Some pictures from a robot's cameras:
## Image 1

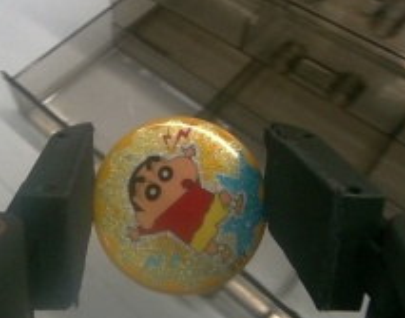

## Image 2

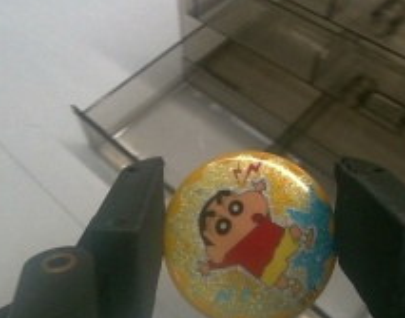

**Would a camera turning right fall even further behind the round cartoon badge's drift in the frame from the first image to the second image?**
No.

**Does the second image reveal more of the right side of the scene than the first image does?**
No.

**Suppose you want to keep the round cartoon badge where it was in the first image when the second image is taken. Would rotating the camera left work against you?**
Yes.

